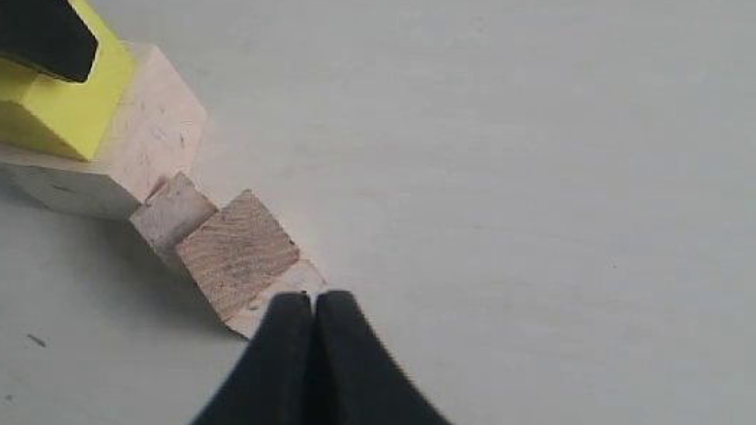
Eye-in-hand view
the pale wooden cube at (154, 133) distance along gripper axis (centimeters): 26.5
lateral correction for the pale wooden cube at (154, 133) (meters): left: 0.080
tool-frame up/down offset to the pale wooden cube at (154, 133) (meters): down: 0.054
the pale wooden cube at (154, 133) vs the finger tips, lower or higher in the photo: higher
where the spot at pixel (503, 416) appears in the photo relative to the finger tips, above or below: below
